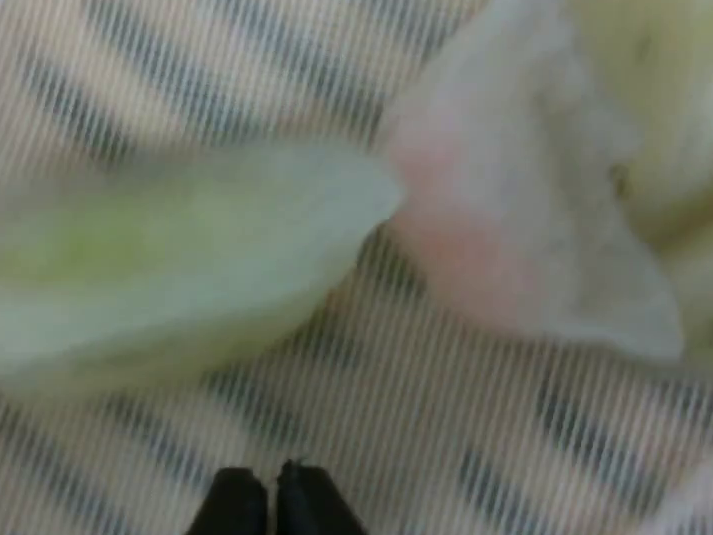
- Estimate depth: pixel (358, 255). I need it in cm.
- 11.3 centimeters
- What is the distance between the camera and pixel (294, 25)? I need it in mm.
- 115 millimeters
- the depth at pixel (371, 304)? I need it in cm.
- 11.5 centimeters
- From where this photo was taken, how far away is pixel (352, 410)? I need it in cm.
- 11.4 centimeters
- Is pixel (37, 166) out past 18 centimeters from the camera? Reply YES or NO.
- NO
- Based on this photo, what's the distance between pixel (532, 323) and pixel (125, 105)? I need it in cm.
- 5.8 centimeters
